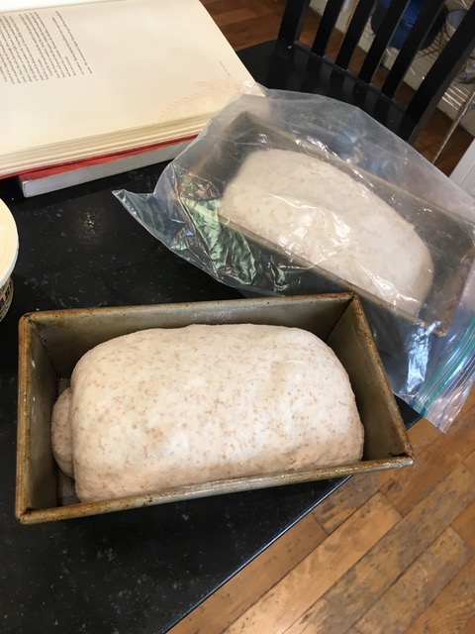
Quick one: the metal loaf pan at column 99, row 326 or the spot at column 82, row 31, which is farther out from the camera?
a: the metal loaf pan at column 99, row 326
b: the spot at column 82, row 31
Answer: b: the spot at column 82, row 31
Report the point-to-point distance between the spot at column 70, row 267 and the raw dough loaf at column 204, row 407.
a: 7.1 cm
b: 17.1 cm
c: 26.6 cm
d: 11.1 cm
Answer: b: 17.1 cm
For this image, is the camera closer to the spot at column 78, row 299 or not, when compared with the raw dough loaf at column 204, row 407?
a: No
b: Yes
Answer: a: No
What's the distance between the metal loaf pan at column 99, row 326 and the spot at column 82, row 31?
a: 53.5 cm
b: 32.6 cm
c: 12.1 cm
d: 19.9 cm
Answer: b: 32.6 cm
